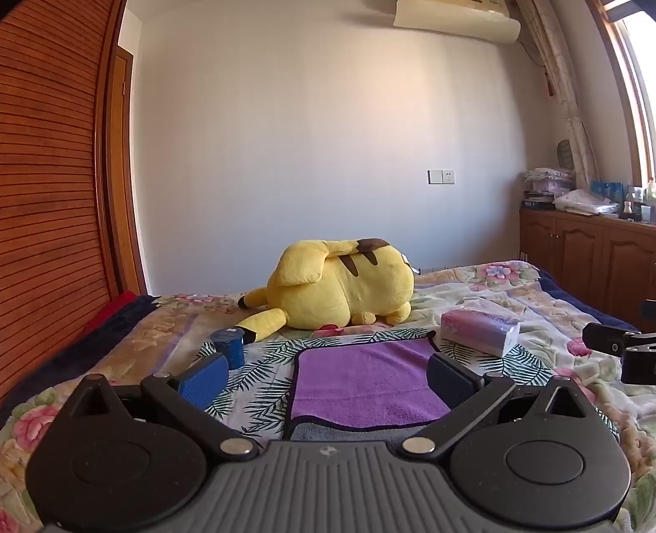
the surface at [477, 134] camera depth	166 cm
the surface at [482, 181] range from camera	172 cm
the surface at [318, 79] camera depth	159 cm
